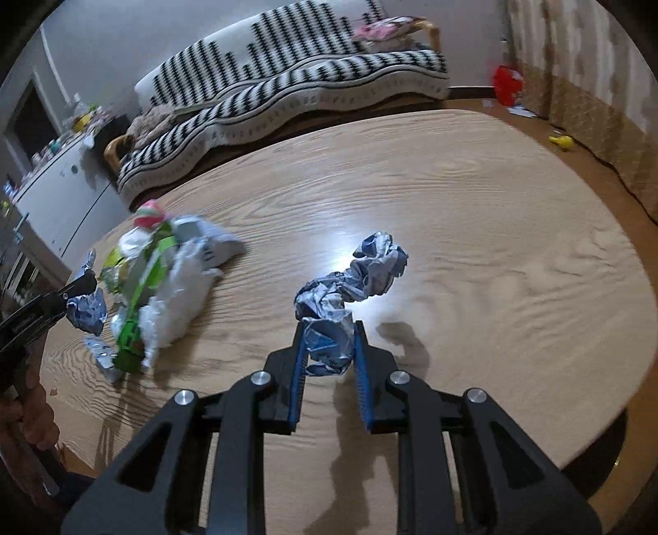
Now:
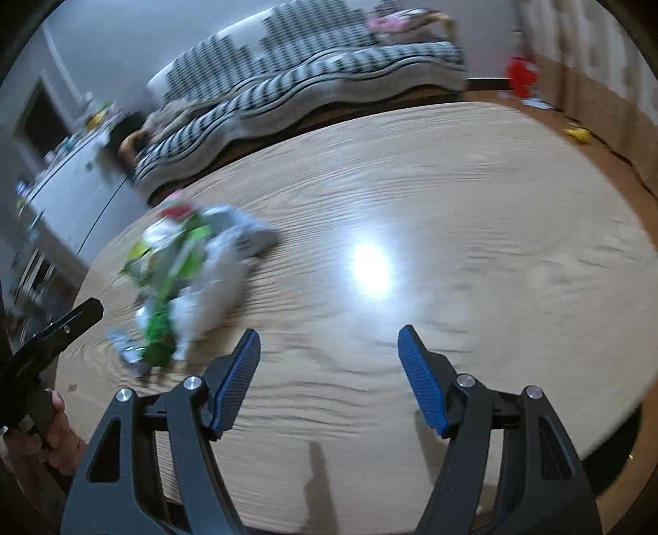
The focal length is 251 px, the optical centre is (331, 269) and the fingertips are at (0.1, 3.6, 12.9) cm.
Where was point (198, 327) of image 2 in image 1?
[164, 335]
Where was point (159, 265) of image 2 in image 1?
[131, 273]
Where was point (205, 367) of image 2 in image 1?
[172, 374]
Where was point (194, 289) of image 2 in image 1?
[160, 298]
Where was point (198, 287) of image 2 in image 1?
[163, 296]
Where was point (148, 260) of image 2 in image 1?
[121, 269]
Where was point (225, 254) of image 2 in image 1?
[189, 264]
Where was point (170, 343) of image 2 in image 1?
[139, 350]
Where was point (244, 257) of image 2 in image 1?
[209, 268]
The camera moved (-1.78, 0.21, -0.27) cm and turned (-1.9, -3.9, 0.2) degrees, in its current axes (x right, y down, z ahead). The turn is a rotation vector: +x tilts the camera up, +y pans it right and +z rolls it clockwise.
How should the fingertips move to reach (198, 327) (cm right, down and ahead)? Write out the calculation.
Same point in image 1: (164, 335)
Lens distortion: too large to triangulate
Depth by eye ≈ 20.0 cm
Right of the camera ≈ -12.0 cm
Down from the camera ≈ 5.2 cm
Offset = (right, down, depth) − fingertips = (-12.0, 5.2, 20.0) − (0.1, 3.6, 12.9) = (-12.1, 1.6, 7.1) cm
Is that point where the fingertips would close? no
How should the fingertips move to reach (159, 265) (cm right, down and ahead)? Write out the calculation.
Same point in image 1: (131, 273)
Lens distortion: too large to triangulate
Depth by eye ≈ 22.3 cm
Right of the camera ≈ -18.3 cm
Down from the camera ≈ -0.4 cm
Offset = (right, down, depth) − fingertips = (-18.3, -0.4, 22.3) − (0.1, 3.6, 12.9) = (-18.4, -4.0, 9.4) cm
Is that point where the fingertips would close? no
